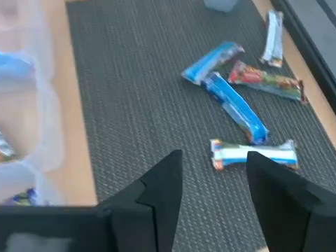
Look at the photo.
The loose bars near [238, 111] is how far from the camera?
341 millimetres
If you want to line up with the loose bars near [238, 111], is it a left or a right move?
right
